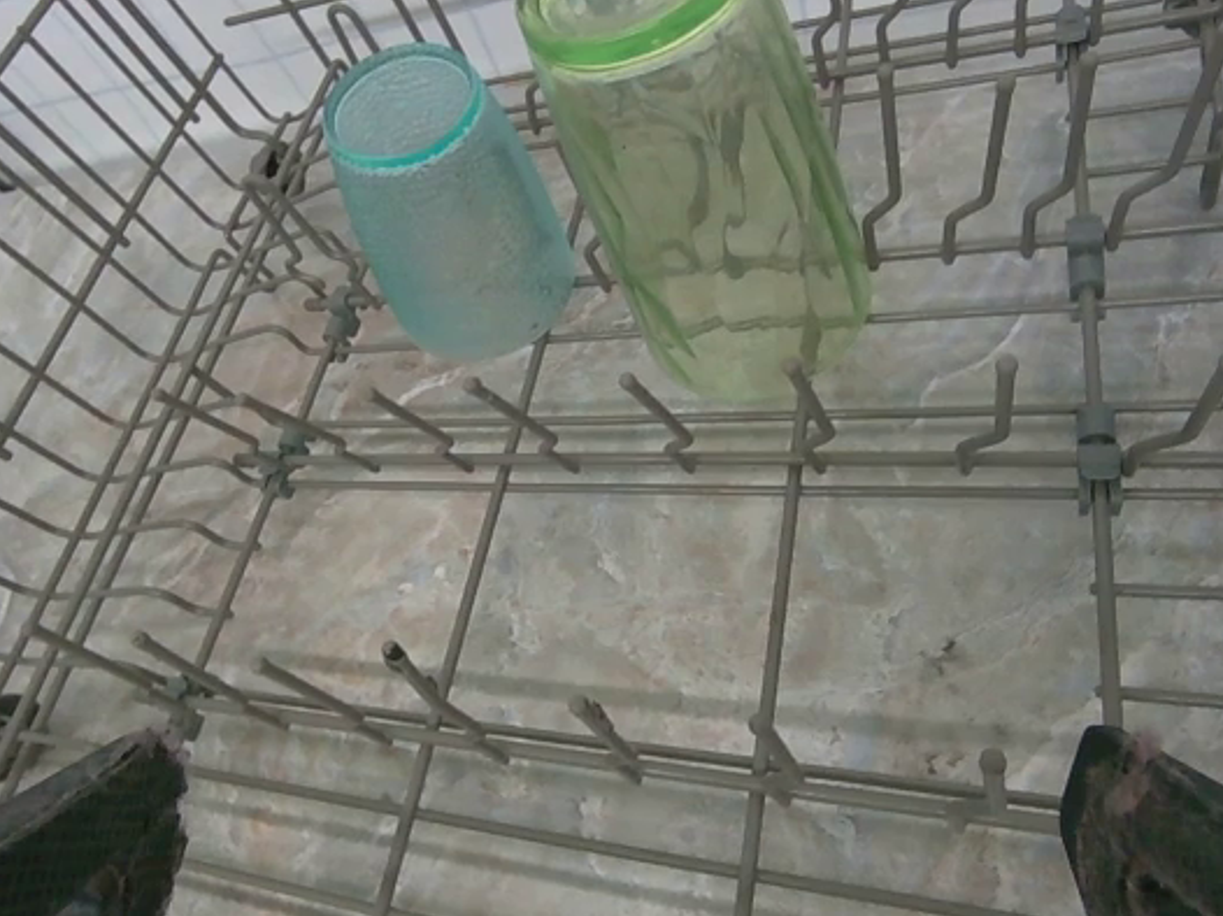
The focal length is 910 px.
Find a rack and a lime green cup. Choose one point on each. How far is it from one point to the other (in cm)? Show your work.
Rack: at (233, 491), depth ≈ 43.8 cm
Lime green cup: at (673, 75), depth ≈ 21.1 cm
Offset in the image plane ≈ 22.2 cm
Depth offset = 43.8 − 21.1 = 22.7 cm
Straight-line distance = √(offset in the image plane² + depth offset²) = √(22.2² + 22.7²) = 31.8 cm
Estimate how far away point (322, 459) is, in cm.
41.3
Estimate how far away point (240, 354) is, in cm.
49.5
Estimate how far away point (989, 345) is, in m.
0.337
